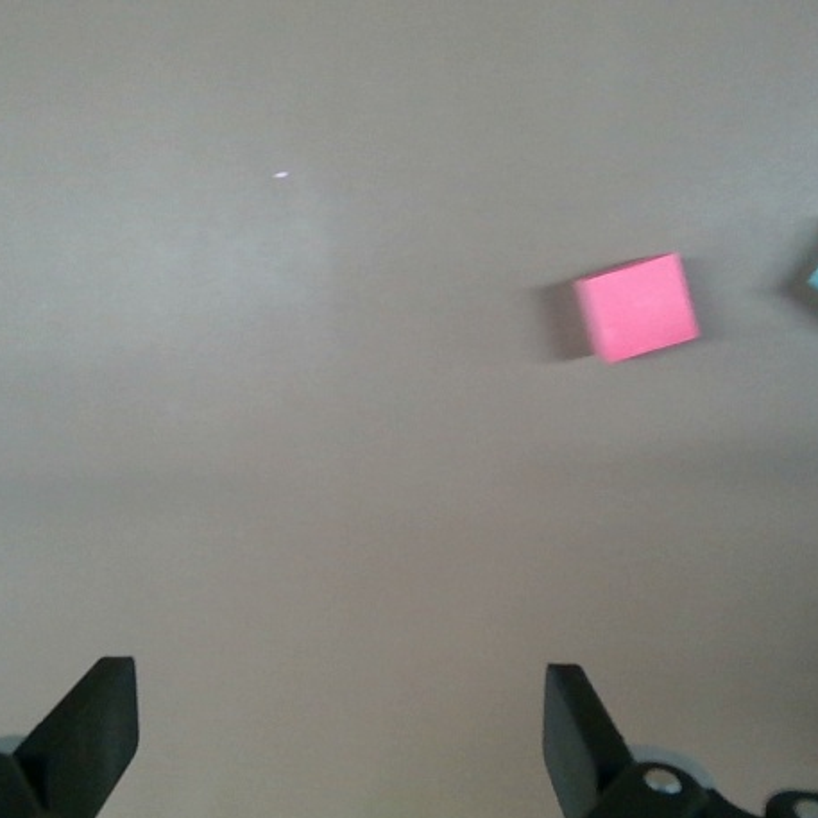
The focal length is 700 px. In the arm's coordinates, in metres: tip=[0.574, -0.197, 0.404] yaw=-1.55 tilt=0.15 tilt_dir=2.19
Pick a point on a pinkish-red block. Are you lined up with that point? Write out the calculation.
Pinkish-red block: pixel (636, 305)
Where the gripper would land: (436, 426)
Gap right in the picture ≈ 0.138 m
Gap up in the picture ≈ 0.093 m
Picture right, in the arm's axes = (cos(yaw), sin(yaw)) = (cos(-1.55), sin(-1.55)) = (0.021, -1.000)
Picture up, in the arm's axes = (-sin(yaw), cos(yaw)) = (1.000, 0.021)
Move = gap right × picture right + gap up × picture up = 0.138 × (0.021, -1.000) + 0.093 × (1.000, 0.021) = (0.096, -0.136) m
Target = tip + move = (0.574, -0.197) + (0.096, -0.136) = (0.670, -0.333) m
Length of the move = √(0.096² + (-0.136)²) = 0.166 m
Lined up (within 0.02 m)? 0.166 ≥ 0.02, so no
